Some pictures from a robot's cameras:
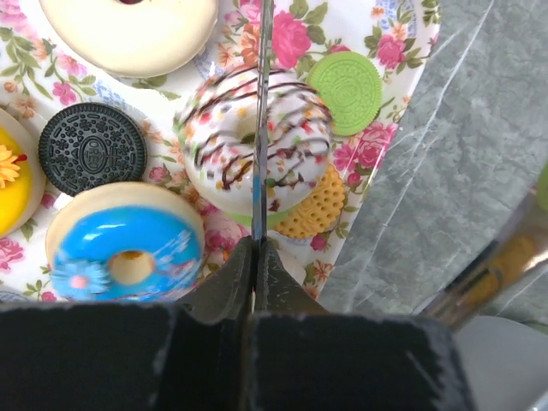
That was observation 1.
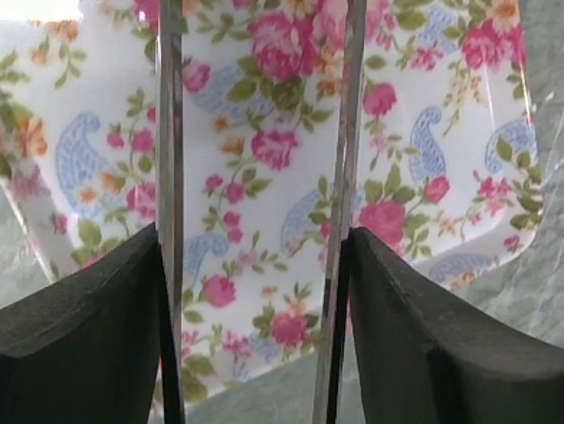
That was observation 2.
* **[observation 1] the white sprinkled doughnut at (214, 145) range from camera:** 5.5 inches
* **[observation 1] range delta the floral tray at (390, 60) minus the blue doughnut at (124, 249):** 1.8 inches
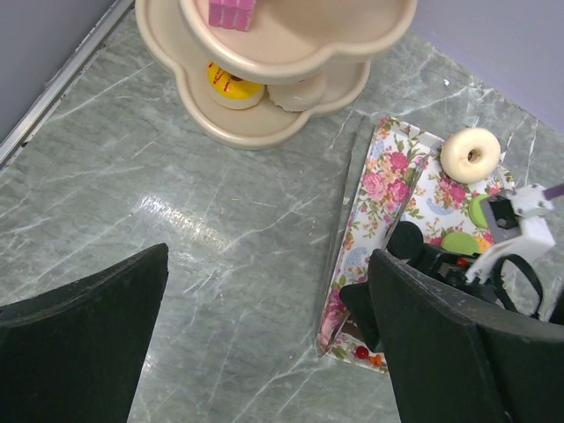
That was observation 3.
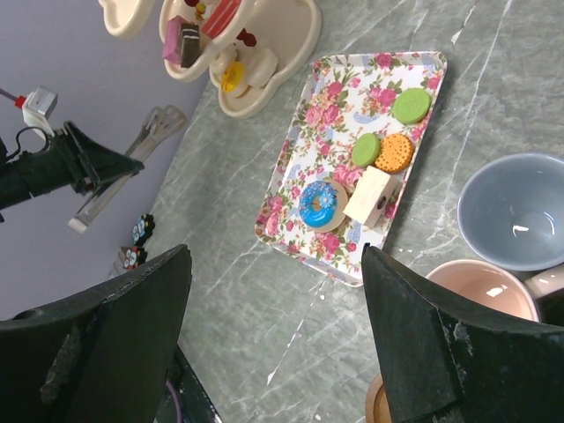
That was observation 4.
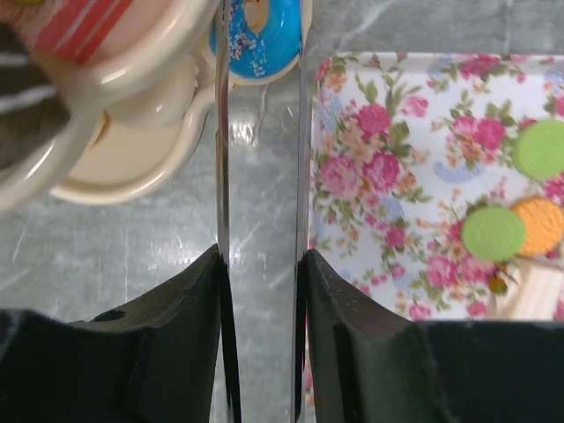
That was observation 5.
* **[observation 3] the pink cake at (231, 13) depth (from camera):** 10.1 inches
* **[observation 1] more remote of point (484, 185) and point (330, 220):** point (484, 185)
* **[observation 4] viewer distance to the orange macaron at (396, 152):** 16.2 inches
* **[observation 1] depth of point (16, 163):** 5.3 inches
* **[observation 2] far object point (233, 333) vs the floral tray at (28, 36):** point (233, 333)
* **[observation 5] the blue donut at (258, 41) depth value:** 7.0 inches
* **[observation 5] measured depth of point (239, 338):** 12.0 inches
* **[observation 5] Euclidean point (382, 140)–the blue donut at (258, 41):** 5.1 inches
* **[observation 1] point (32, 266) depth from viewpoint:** 6.8 inches
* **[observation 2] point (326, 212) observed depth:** 9.8 inches
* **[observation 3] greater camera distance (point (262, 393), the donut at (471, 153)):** the donut at (471, 153)
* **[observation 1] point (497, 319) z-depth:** 8.3 inches
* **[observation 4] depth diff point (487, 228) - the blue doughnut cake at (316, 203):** -6.6 inches
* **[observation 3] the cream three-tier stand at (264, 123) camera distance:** 15.7 inches
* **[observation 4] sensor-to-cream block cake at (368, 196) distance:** 15.9 inches
